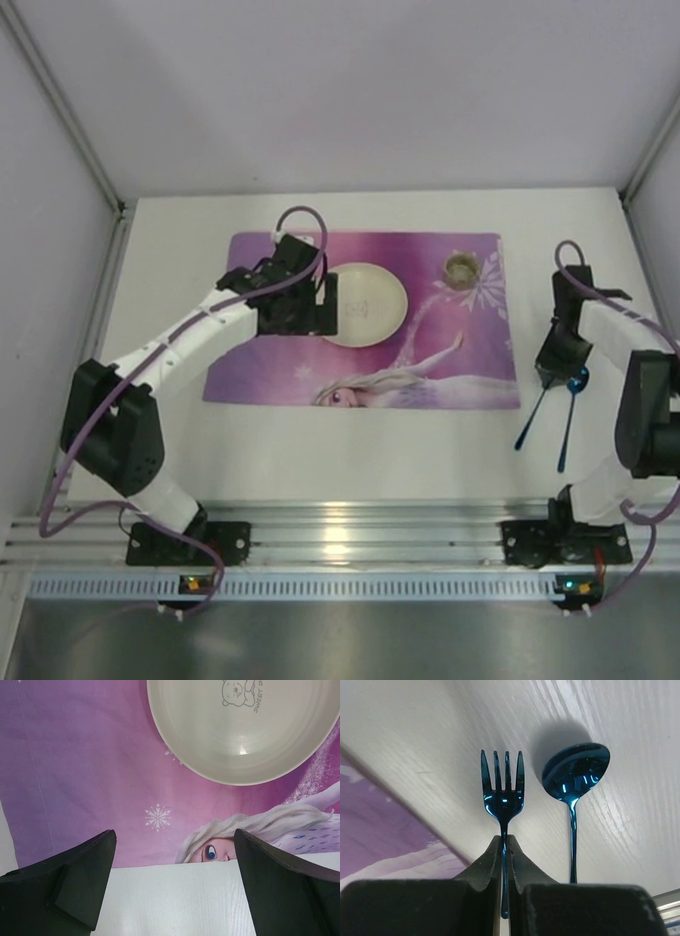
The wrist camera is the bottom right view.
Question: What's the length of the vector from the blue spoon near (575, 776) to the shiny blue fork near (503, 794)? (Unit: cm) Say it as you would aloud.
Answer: Four centimetres.

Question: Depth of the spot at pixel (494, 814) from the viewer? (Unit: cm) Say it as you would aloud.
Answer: Thirteen centimetres.

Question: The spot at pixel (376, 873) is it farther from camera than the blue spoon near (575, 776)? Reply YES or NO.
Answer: YES.

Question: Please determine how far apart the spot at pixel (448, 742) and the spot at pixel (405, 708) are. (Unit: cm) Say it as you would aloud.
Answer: Three centimetres.

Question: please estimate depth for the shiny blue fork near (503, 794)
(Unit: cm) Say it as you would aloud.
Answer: Twelve centimetres.

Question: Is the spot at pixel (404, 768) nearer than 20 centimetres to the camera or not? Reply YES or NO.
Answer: YES.

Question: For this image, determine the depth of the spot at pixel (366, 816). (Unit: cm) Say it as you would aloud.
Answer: Fifteen centimetres.

